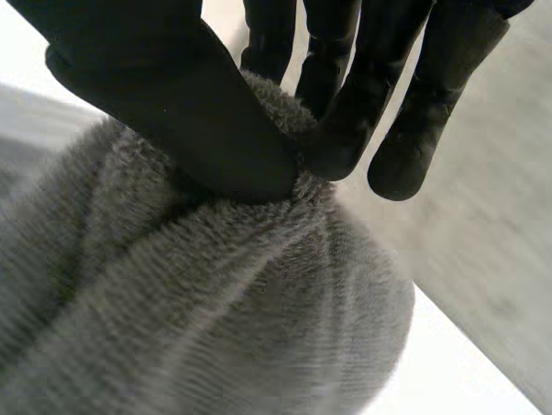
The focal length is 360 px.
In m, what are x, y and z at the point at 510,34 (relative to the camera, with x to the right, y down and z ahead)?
(0.355, -0.262, 0.536)

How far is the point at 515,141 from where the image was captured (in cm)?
52.8

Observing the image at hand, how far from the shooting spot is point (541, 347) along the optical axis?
19.79 inches

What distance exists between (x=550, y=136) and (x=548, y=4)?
0.630 ft

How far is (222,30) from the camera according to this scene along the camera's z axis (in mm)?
859

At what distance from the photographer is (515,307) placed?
0.521 m

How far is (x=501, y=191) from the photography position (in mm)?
536

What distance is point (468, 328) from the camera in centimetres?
55.5

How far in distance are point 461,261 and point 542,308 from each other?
11.8cm

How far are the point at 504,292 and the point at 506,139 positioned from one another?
0.228 metres

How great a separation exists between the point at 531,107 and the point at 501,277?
25.3cm

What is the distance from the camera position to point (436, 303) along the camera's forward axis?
58.0 cm

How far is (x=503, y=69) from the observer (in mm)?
539

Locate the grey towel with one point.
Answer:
[190, 316]

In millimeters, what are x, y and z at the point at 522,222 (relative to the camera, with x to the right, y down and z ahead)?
(359, 22, 520)
